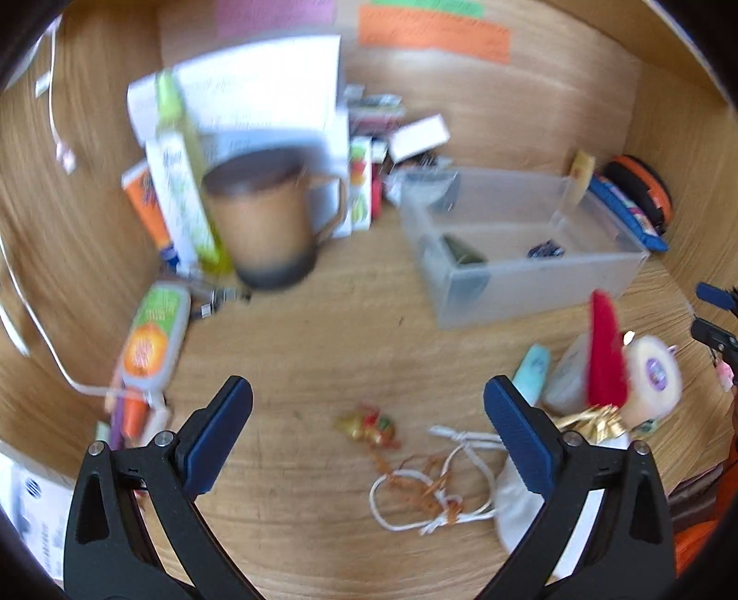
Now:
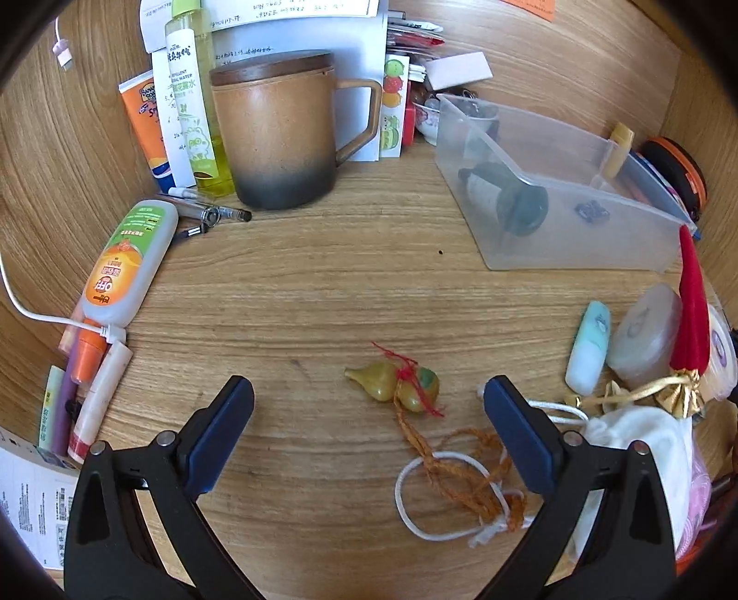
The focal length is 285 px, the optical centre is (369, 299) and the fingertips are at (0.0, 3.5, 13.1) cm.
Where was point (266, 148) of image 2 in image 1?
[257, 249]
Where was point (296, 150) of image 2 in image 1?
[281, 247]
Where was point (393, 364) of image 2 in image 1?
[362, 414]
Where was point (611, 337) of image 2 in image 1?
[548, 374]
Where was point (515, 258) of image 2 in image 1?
[462, 320]
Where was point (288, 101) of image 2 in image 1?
[270, 211]
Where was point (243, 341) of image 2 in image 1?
[257, 401]
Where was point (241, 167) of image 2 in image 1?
[238, 262]
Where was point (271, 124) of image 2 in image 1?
[259, 231]
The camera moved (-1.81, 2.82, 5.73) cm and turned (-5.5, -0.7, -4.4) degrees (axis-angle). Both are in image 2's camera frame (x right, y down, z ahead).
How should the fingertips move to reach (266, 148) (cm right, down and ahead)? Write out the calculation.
Match in image 1: (257, 249)
Lens distortion: too large to triangulate
Estimated depth: about 15.9 cm
Right of the camera: about -6.8 cm
Down from the camera: about -9.9 cm
Offset = (right, down, depth) - fingertips = (-6.8, -9.9, 15.9) - (0.0, 3.5, 13.1) = (-6.8, -13.4, 2.8) cm
Between the fingers? no
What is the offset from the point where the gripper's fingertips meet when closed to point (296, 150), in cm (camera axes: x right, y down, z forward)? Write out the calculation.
Match in image 1: (281, 247)
Lens distortion: too large to triangulate
Estimated depth: about 16.8 cm
Right of the camera: about -4.9 cm
Down from the camera: about -10.0 cm
Offset = (right, down, depth) - fingertips = (-4.9, -10.0, 16.8) - (0.0, 3.5, 13.1) = (-4.9, -13.5, 3.7) cm
Between the fingers? no
